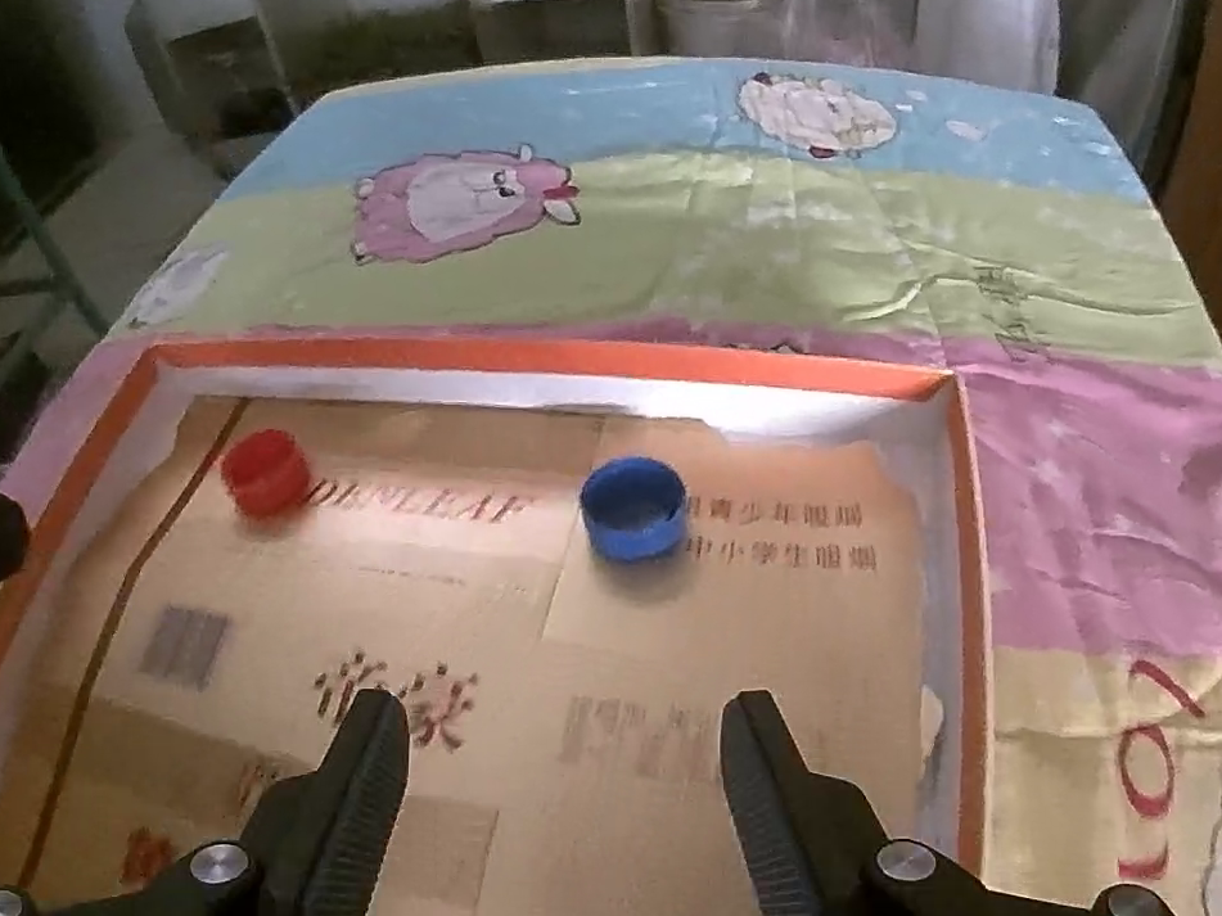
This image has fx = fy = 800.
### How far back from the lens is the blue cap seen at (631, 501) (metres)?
Approximately 0.23 metres.

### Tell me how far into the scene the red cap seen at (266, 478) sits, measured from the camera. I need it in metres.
Its depth is about 0.26 metres.

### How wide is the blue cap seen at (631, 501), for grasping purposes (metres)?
0.03 metres or so.

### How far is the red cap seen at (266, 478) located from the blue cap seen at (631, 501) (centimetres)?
About 12 centimetres.

